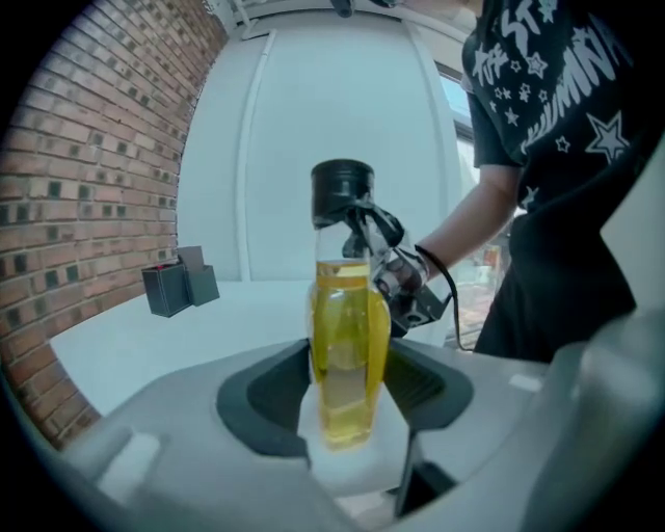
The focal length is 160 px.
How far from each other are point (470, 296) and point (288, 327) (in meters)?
2.390

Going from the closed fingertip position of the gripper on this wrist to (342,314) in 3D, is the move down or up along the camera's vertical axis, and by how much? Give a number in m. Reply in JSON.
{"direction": "up", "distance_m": 0.029}

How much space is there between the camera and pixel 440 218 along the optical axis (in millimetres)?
658

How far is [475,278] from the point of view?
5.884ft

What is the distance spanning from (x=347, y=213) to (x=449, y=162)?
858 mm

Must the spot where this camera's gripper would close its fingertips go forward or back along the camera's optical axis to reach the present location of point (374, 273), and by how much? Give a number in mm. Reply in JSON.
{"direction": "forward", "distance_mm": 52}

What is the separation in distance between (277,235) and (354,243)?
0.588 m

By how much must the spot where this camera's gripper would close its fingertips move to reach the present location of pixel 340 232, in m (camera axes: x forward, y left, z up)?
(-0.036, 0.007, 0.069)

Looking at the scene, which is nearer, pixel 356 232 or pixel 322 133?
pixel 356 232

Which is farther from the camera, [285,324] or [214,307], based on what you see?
[214,307]

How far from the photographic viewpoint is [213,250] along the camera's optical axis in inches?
22.33

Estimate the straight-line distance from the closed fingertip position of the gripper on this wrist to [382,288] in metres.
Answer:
0.066

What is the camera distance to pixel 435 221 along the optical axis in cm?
65.8

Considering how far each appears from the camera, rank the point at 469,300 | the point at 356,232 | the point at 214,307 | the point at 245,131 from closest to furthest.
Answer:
the point at 356,232 < the point at 214,307 < the point at 245,131 < the point at 469,300

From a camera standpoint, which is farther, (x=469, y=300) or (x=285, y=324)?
(x=469, y=300)

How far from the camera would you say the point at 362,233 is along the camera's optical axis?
0.074 m

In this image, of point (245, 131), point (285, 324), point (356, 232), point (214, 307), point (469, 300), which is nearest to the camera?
point (356, 232)

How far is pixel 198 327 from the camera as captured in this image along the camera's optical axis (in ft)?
0.785

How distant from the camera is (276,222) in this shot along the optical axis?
58.7cm

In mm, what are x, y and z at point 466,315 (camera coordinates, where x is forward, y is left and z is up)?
(1653, -1651, -672)

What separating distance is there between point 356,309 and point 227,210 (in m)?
0.717

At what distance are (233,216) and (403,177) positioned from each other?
0.744 metres

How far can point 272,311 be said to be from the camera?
342 millimetres

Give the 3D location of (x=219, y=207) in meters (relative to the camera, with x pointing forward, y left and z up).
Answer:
(0.545, 0.503, 0.240)

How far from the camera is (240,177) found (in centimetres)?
51.8

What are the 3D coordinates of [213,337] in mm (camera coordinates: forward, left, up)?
(222, 226, -133)

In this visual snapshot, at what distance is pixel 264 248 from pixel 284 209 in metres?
0.178
